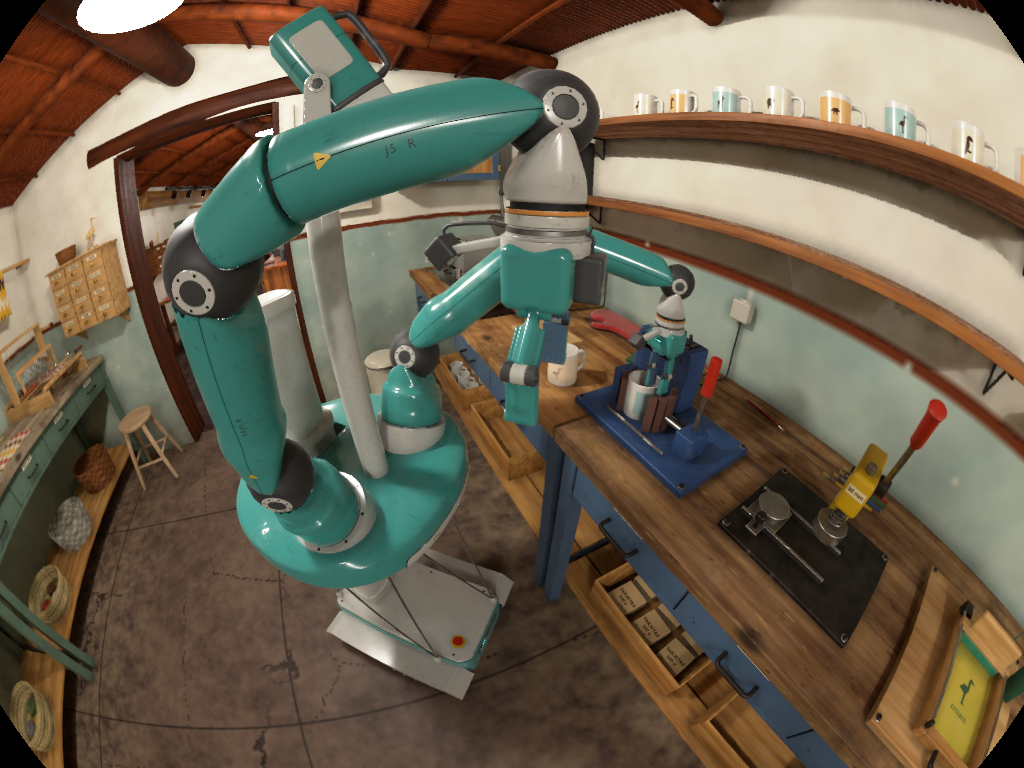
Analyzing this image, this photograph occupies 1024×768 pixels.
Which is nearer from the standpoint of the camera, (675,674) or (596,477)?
(596,477)

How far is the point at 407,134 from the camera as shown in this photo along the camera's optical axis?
0.574 feet

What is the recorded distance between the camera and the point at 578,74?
120.0 cm

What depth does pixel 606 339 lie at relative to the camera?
1.257m

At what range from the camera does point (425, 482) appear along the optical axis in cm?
66.9

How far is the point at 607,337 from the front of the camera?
4.172 ft

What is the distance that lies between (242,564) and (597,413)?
5.710 feet

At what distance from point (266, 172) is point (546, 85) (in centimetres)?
18.6

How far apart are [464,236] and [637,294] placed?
3.770 feet

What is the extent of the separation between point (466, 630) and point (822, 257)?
4.490 feet

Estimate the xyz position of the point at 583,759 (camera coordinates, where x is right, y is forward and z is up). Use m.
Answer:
(0.231, 0.710, -1.215)

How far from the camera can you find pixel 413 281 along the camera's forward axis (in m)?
2.241

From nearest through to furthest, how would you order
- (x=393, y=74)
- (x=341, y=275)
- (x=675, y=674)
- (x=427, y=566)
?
(x=341, y=275)
(x=675, y=674)
(x=427, y=566)
(x=393, y=74)

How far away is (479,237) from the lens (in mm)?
1975

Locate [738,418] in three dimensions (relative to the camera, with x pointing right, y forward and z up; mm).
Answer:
(615, 854, -94)

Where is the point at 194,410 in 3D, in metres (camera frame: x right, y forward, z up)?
(-2.365, 1.983, -0.197)

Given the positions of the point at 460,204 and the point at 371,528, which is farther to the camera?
the point at 460,204

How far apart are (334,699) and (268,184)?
1.500 metres

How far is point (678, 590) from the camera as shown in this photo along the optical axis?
57.0cm

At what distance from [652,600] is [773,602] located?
77.5 centimetres

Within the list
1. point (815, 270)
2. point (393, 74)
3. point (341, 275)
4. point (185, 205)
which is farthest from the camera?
point (185, 205)

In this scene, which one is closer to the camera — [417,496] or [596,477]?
[417,496]

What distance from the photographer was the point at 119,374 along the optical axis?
1.444 meters
